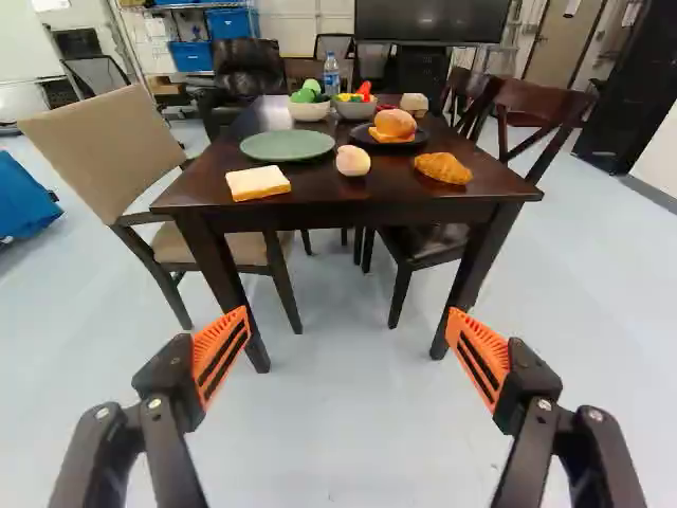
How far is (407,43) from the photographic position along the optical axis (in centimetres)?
294.4

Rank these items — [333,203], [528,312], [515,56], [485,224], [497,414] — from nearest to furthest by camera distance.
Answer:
[497,414], [333,203], [485,224], [528,312], [515,56]

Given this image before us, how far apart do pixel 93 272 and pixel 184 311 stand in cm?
81.2

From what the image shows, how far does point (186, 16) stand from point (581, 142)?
503.7 cm

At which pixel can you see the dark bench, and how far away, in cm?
[316,199], 49.2 cm

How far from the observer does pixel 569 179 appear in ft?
7.656

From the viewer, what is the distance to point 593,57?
3610mm

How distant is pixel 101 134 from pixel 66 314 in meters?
0.960

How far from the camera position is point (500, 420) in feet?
0.390

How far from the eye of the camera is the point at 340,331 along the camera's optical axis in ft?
3.515

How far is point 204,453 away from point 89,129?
38.74 inches

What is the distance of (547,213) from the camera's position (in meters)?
1.875

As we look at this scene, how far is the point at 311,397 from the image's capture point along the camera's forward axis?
0.878m

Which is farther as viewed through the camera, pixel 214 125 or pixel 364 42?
pixel 364 42

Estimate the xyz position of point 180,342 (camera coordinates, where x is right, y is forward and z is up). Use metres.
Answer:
(-0.084, 0.124, -0.039)

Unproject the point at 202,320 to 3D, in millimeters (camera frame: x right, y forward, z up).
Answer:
(-641, 1097, -249)

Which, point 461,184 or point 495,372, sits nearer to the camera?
point 495,372

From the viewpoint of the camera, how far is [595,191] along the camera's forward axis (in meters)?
2.179
